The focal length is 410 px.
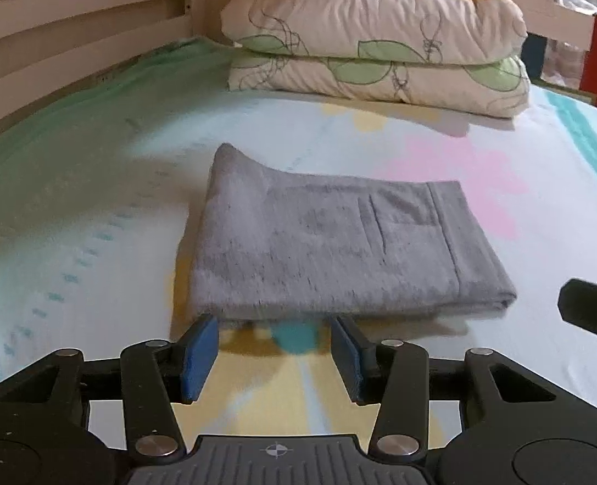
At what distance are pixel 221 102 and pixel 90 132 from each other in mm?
261

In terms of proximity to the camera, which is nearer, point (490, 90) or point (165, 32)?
point (490, 90)

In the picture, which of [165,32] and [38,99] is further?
[165,32]

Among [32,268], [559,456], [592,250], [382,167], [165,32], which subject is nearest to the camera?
[559,456]

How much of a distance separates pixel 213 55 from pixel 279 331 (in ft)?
3.209

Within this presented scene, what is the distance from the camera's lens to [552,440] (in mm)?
57

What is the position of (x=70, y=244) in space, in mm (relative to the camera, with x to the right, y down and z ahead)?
(-244, 3, 390)

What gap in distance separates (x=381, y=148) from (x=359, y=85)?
0.848ft

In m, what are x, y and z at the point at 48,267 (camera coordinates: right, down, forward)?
(-0.253, 0.026, 0.359)

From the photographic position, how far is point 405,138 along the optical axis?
0.645 metres

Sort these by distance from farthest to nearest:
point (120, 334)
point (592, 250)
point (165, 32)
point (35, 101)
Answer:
point (165, 32) > point (35, 101) > point (592, 250) > point (120, 334)

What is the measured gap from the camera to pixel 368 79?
2.584 ft

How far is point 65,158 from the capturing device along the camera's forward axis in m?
0.541

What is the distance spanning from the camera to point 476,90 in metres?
0.748

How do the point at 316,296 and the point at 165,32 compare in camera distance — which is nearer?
the point at 316,296

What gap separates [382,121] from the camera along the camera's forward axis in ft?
2.300

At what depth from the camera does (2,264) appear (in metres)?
0.351

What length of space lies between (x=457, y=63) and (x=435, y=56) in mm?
50

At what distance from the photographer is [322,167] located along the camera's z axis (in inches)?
21.65

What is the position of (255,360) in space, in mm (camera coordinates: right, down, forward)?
(-32, 88, 298)

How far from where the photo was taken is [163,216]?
17.30 inches

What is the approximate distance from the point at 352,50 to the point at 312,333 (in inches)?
25.45

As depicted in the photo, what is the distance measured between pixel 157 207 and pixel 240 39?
533 millimetres
